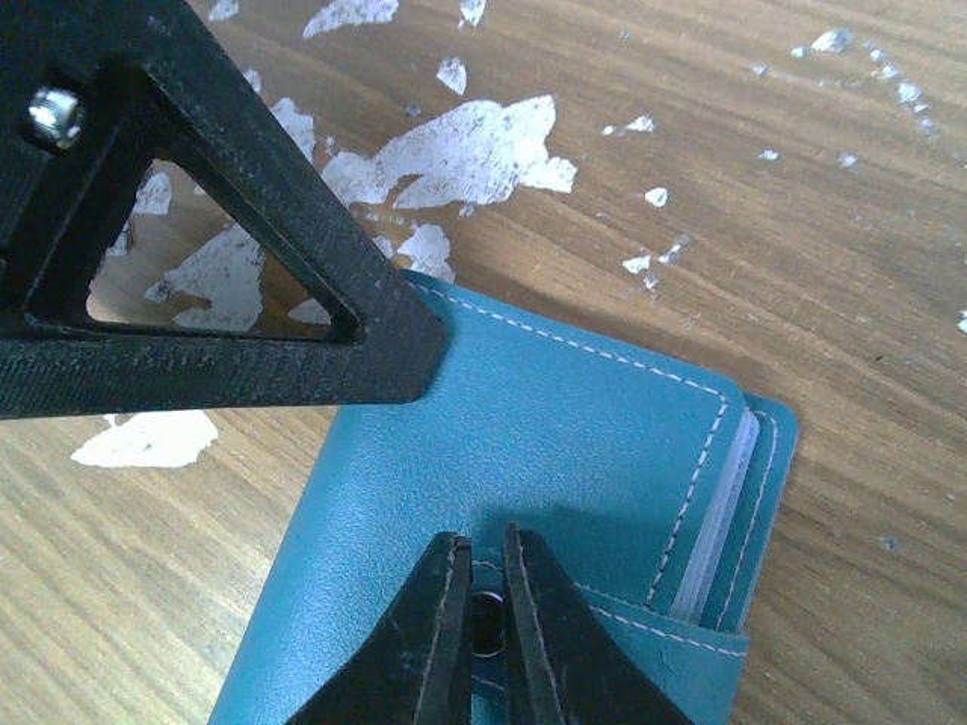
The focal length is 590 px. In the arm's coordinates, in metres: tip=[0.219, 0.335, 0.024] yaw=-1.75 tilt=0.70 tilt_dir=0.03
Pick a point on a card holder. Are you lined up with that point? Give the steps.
Card holder: at (529, 438)
Going straight down, the gripper lands at: (488, 568)
Gap right in the image ~ 0.007 m
Gap up in the image ~ 0.021 m
Image right, in the arm's axes = (cos(yaw), sin(yaw)) = (cos(-1.75), sin(-1.75)) = (-0.178, -0.984)
Image up, in the arm's axes = (-sin(yaw), cos(yaw)) = (0.984, -0.178)
Move = gap right * image right + gap up * image up = 0.007 * (-0.178, -0.984) + 0.021 * (0.984, -0.178) = (0.019, -0.011) m
Goal = tip + move = (0.219, 0.335) + (0.019, -0.011) = (0.238, 0.324) m
Length of the move = sqrt(0.019**2 + (-0.011)**2) = 0.022 m
Lined up (within 0.02 m)? 0.022 >= 0.02, so no
